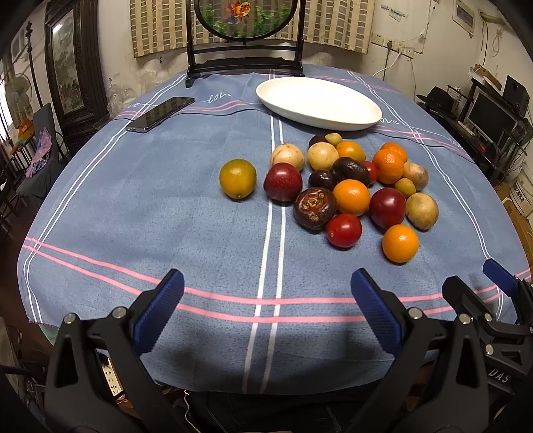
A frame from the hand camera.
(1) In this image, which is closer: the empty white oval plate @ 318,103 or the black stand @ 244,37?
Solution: empty white oval plate
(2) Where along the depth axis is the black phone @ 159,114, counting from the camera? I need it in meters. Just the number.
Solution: 0.344
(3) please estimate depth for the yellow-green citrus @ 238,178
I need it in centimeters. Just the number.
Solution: 19.2
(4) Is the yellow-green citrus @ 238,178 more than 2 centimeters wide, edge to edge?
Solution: Yes.
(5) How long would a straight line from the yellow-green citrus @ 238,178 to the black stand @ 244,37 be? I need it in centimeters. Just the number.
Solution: 56.0
